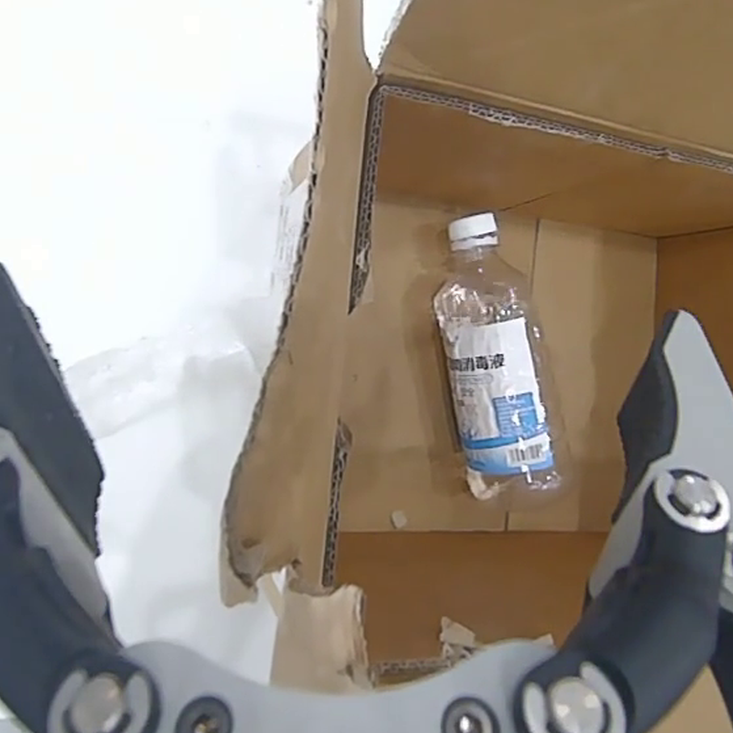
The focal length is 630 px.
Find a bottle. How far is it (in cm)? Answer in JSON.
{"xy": [492, 340], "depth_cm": 38.0}
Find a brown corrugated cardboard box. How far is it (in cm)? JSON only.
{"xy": [666, 47], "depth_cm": 23.1}
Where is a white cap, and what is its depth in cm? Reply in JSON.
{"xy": [475, 230], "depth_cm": 40.6}
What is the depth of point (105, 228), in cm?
36.7
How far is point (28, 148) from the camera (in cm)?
35.6
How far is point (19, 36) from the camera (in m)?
0.356
